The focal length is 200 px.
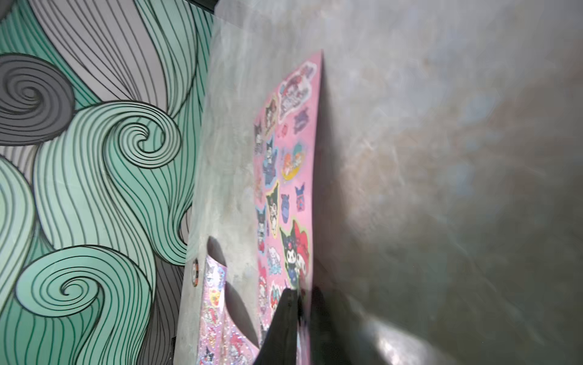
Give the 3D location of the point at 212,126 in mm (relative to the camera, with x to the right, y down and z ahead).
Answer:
(-125, -74, 303)

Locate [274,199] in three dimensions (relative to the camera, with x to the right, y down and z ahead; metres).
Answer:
(-0.013, 0.010, 0.120)

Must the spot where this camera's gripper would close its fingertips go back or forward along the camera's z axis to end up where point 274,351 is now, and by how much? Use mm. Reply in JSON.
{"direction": "back", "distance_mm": 34}

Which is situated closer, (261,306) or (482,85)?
(482,85)

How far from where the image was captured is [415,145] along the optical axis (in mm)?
60

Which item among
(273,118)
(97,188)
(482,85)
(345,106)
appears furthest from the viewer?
(97,188)

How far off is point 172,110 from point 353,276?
0.448 meters

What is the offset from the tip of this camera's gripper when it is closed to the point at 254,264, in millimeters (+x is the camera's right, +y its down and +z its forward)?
(-32, 7, 56)

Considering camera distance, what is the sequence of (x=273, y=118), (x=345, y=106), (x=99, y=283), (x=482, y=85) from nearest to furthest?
(x=482, y=85) → (x=345, y=106) → (x=273, y=118) → (x=99, y=283)

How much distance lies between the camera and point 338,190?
7.9cm

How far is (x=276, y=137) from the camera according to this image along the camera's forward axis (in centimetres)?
12.3

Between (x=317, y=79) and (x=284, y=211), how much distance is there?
0.062 metres

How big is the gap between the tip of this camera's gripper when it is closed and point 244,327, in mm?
93

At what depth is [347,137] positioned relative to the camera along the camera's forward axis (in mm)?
80

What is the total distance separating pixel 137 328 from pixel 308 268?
0.615 metres

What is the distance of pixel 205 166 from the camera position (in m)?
0.323

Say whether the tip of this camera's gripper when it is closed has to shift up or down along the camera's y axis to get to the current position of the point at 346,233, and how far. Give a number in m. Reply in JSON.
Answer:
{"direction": "up", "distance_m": 0.033}

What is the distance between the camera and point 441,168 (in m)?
0.053

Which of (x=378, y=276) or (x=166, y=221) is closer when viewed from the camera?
(x=378, y=276)

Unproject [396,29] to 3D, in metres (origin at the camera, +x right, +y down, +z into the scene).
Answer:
(0.032, -0.046, 0.066)

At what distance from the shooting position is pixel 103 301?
16.86 inches

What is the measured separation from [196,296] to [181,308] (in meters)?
0.181

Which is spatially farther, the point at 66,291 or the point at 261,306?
the point at 66,291

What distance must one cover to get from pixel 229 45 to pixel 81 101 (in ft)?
0.936

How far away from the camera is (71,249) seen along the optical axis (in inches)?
14.82

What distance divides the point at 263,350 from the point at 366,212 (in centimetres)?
5.2

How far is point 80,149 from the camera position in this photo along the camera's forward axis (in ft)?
1.139
